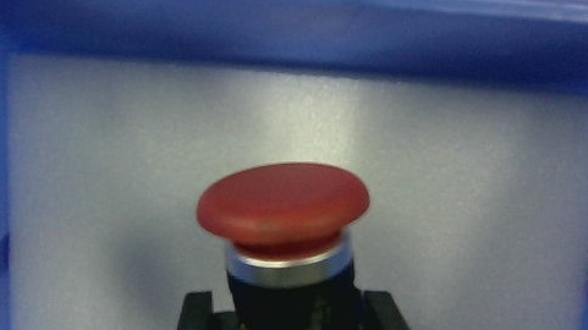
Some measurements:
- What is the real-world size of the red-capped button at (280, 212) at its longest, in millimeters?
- 41 mm
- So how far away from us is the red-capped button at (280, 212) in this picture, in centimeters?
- 13.1 cm
